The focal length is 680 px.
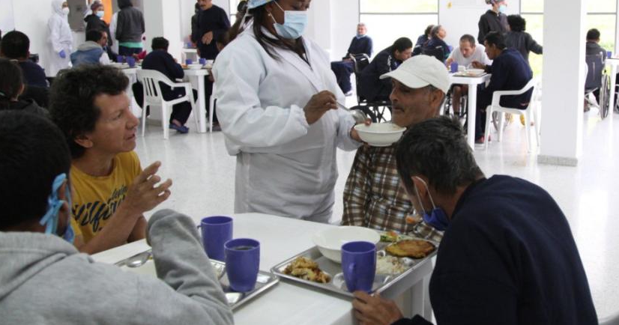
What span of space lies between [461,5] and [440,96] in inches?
326

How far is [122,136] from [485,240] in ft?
3.50

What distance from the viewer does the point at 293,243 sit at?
1.76 meters

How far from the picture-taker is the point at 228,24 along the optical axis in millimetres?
8276

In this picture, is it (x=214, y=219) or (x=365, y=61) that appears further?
(x=365, y=61)

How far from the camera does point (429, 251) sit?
1611mm

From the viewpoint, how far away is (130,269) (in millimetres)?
1504

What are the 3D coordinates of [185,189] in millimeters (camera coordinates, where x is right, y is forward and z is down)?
(-909, 4999, 200)

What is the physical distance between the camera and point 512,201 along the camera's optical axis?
1282mm

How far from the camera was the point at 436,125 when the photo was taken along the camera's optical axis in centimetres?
145

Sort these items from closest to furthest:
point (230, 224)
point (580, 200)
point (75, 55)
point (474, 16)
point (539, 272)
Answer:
1. point (539, 272)
2. point (230, 224)
3. point (580, 200)
4. point (75, 55)
5. point (474, 16)

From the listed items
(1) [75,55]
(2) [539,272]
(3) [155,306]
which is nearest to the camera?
(3) [155,306]

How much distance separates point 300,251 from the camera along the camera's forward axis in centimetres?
169

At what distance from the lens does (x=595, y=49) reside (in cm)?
807

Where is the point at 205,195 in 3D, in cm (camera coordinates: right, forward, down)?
(-74, 484, 23)

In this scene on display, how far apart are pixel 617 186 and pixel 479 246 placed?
4246mm

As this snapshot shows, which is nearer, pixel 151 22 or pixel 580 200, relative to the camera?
pixel 580 200

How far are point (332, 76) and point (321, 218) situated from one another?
0.50 meters

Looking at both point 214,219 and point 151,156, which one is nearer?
point 214,219

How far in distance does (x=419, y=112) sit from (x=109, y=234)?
1156mm

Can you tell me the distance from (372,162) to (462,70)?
17.0 feet

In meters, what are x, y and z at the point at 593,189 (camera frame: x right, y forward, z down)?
(2.05, 4.89, 0.19)

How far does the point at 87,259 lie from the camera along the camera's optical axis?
959 millimetres
